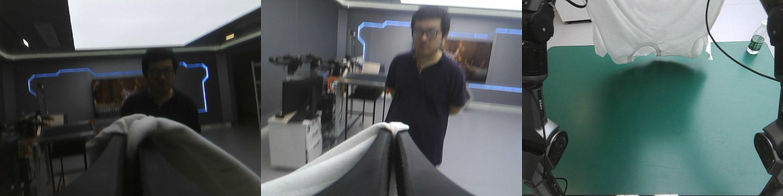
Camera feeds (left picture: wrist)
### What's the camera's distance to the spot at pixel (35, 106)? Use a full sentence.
From the lens, the spot at pixel (35, 106) is about 4316 mm away.

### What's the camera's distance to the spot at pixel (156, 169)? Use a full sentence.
From the lens, the spot at pixel (156, 169) is about 76 mm away.

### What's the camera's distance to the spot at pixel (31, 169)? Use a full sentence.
From the lens, the spot at pixel (31, 169) is about 2345 mm away.

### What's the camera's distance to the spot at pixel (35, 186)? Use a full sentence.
From the lens, the spot at pixel (35, 186) is about 2353 mm away.

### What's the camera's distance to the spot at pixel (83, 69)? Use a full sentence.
From the lens, the spot at pixel (83, 69) is about 4490 mm away.

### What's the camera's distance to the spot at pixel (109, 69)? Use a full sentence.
From the lens, the spot at pixel (109, 69) is about 4550 mm away.

